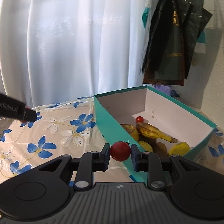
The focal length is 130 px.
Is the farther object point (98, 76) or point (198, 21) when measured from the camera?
point (98, 76)

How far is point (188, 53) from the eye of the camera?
331 millimetres

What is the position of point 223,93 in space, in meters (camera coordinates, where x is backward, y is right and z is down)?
(-0.350, 0.424, -0.077)

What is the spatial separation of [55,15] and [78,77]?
0.334 m

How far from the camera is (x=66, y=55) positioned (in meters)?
0.523

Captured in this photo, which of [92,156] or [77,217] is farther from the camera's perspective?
[92,156]

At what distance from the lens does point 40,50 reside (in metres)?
0.457

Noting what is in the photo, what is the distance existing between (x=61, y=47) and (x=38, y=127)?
353 millimetres

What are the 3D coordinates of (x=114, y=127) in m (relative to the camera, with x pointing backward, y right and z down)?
(-0.280, 0.006, 0.034)

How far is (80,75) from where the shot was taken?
23.47 inches

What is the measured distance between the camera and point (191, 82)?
1.697ft

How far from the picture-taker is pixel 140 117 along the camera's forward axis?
0.428 meters

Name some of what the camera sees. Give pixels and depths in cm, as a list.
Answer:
- teal box (108, 126): 31.5 cm

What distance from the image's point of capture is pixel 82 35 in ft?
1.605

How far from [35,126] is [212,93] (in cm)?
72.3

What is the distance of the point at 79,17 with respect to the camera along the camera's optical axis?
0.440m

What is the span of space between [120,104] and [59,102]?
0.363 metres

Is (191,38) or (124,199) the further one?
(191,38)
